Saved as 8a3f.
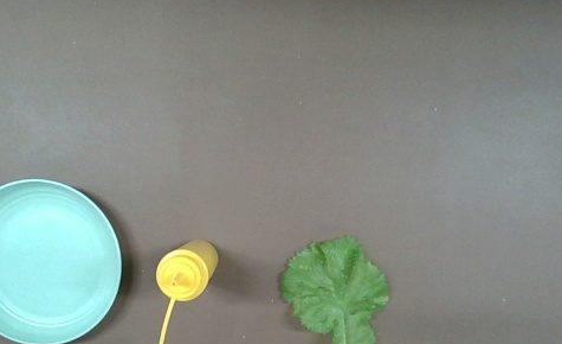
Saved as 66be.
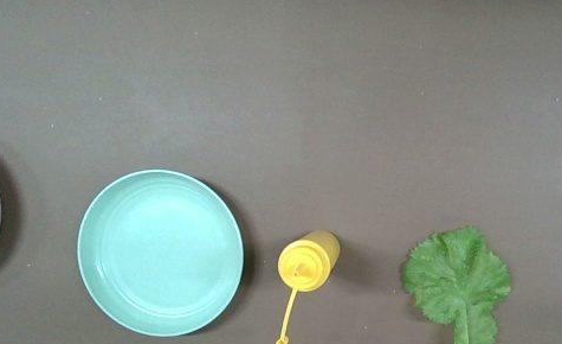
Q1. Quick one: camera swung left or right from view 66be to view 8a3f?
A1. Right

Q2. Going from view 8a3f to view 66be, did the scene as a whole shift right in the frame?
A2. Yes

